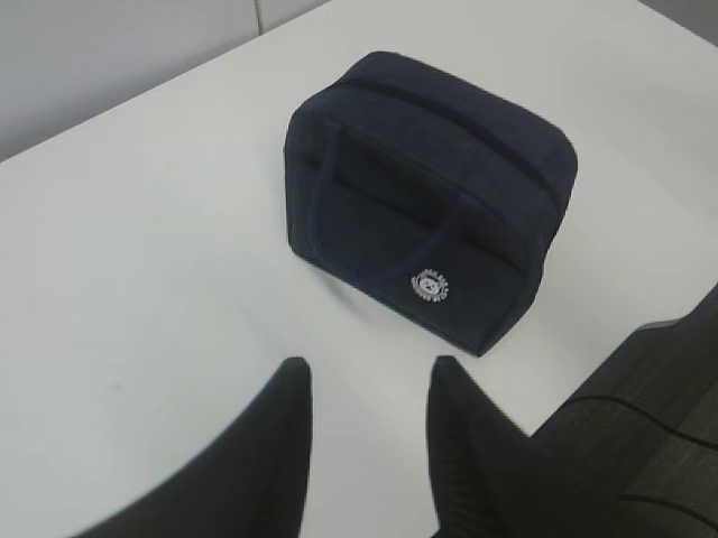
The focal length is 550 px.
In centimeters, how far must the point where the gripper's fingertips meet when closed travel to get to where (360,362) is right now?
39.4

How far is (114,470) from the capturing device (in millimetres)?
454

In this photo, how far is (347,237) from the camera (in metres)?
0.47

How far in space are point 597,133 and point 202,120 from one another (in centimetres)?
46.9

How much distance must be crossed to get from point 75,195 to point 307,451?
0.56 m

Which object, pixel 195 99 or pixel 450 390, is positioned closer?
pixel 450 390

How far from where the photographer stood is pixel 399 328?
52.7cm

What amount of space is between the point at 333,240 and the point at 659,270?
1.126 feet

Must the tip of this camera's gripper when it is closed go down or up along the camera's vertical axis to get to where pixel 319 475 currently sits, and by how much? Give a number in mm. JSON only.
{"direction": "down", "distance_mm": 154}

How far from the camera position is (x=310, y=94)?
2.225 feet

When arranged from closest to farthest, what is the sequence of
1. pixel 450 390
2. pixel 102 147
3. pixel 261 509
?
pixel 261 509
pixel 450 390
pixel 102 147

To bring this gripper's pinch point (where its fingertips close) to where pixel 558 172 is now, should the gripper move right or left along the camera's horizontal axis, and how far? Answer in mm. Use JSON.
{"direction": "right", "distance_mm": 142}

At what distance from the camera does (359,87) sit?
0.41 metres

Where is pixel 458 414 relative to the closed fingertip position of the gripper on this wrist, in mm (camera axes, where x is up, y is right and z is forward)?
(4, 14, -28)

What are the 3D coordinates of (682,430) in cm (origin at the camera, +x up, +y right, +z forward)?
(-40.6, 72.7, 125.3)

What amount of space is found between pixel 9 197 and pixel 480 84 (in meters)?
0.55

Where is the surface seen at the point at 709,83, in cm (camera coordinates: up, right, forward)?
(21.7, 45.2, 71.9)

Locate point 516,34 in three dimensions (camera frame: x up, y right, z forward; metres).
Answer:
(0.293, 0.212, 0.751)

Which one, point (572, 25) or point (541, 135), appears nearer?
point (541, 135)

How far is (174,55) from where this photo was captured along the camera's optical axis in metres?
0.69

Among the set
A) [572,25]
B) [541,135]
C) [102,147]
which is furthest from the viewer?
[572,25]

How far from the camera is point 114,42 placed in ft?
2.06

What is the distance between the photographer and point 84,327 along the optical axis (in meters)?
0.51

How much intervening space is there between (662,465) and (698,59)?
2.904ft

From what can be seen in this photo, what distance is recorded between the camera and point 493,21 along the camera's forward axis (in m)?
0.76

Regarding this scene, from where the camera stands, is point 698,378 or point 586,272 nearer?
point 586,272

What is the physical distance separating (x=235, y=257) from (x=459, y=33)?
440 millimetres
